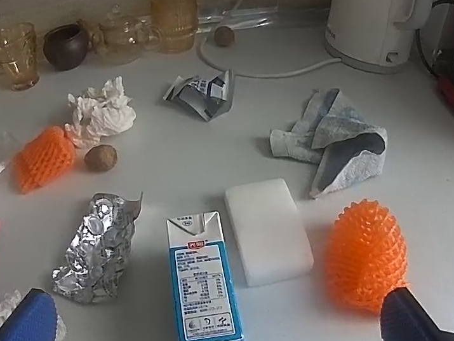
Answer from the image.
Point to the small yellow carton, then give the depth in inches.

I can't tell, because I don't see any small yellow carton.

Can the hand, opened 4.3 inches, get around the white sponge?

yes

